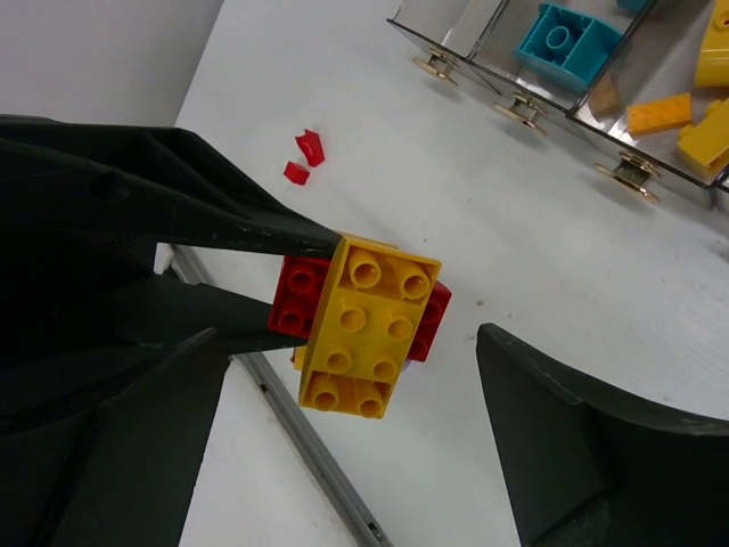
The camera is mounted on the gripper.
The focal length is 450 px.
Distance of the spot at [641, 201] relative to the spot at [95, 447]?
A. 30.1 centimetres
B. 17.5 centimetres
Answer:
A.
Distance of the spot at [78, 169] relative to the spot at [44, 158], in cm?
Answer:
0.8 centimetres
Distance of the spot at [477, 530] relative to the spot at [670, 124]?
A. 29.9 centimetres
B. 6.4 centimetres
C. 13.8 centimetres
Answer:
A.
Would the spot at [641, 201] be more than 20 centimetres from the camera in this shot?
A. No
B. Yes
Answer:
B.
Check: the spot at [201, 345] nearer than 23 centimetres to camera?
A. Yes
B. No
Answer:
A.
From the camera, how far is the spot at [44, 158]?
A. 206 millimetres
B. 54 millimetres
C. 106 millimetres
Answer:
C.
